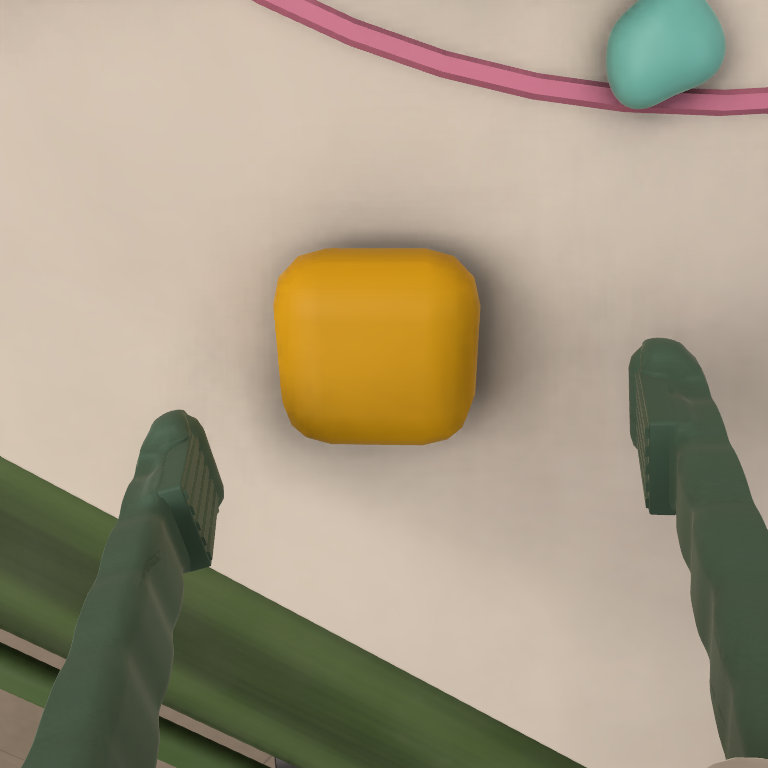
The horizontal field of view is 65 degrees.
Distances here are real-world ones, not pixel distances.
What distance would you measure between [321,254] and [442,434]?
0.066 metres

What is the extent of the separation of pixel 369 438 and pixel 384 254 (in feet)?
0.186

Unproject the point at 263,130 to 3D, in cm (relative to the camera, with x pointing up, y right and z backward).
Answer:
(7.7, -3.6, -18.0)

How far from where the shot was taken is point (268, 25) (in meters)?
0.169

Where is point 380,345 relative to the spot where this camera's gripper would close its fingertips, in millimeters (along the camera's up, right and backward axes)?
(23, -10, 5)

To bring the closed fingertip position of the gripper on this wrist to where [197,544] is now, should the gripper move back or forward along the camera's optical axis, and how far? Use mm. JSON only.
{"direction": "back", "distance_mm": 27}

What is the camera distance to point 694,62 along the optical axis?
15.3 cm

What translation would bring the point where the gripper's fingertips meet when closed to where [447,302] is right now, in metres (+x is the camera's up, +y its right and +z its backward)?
(0.035, 0.009, 0.008)

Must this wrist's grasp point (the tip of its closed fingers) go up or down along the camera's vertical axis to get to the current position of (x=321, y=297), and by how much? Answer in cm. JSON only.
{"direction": "up", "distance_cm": 3.6}

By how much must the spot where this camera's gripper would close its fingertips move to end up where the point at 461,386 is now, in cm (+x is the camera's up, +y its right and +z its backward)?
(1.1, 1.5, -0.5)

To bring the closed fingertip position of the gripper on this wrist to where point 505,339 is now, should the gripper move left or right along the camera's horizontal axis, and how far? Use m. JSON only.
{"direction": "right", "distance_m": 0.033}

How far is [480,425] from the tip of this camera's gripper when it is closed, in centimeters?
5.1

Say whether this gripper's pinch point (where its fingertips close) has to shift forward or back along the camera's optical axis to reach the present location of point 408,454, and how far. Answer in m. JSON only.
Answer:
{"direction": "forward", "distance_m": 0.050}

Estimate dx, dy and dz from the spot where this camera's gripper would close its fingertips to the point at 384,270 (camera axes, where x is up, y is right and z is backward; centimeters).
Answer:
(4.4, -0.8, 0.7)

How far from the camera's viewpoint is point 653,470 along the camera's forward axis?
13.5 cm

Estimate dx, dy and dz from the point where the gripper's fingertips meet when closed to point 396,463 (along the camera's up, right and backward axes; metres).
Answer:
(-0.018, -0.004, -0.052)

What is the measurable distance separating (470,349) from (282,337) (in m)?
0.056

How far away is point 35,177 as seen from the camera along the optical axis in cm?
18.9

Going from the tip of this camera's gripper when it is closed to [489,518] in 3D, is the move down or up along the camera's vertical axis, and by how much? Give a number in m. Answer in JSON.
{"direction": "down", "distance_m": 0.041}

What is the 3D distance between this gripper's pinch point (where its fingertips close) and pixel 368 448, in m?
0.053
